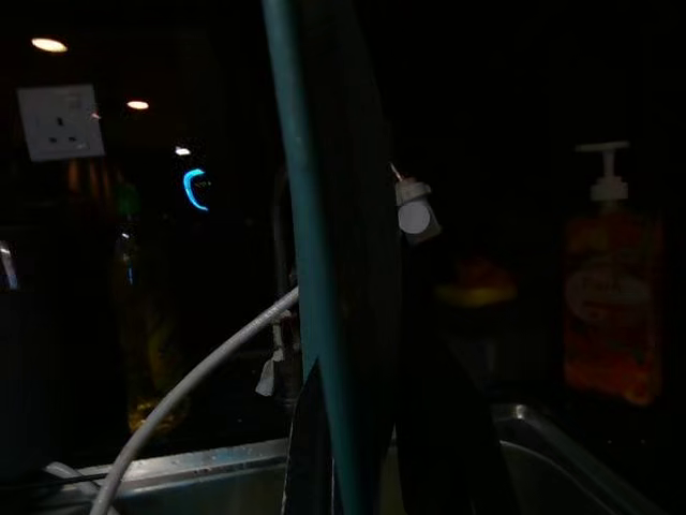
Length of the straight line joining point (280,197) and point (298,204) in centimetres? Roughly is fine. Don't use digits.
Forty-three centimetres.

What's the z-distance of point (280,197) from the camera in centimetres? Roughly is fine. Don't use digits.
Forty-nine centimetres.

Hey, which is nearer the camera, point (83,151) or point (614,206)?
Point (614,206).

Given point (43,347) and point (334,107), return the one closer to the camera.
Point (334,107).

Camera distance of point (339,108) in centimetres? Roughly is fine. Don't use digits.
Seven centimetres.

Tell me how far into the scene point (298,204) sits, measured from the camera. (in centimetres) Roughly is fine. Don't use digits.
Six centimetres.

